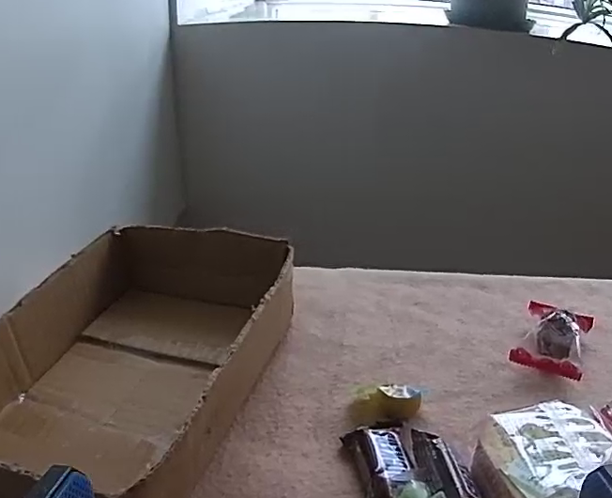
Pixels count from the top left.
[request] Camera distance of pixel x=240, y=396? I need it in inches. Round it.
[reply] 14 inches from the camera.
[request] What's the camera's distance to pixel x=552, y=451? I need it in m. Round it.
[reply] Approximately 0.27 metres.
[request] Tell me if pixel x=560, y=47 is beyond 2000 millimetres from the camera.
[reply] no
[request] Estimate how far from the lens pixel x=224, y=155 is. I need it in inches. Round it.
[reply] It's about 37 inches away.
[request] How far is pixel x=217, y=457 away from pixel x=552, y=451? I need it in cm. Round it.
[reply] 19 centimetres or so.
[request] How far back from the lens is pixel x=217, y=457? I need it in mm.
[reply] I'd say 326 millimetres.
